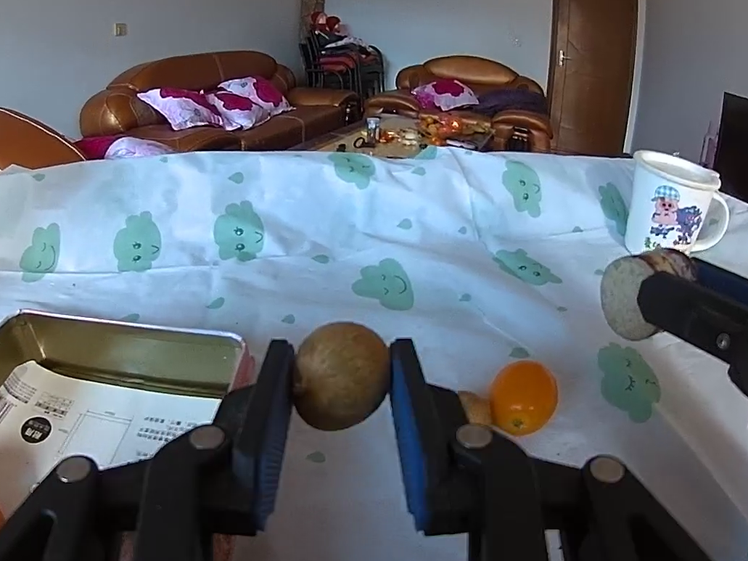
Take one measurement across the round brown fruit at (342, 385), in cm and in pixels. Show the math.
True size ≈ 2.8 cm
Opposite edges: (342, 322), (342, 430)
Size in pixels = 430 - 322 = 108 px
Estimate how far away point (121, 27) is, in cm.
241.0
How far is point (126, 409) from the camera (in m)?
0.204
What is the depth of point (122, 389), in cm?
21.6
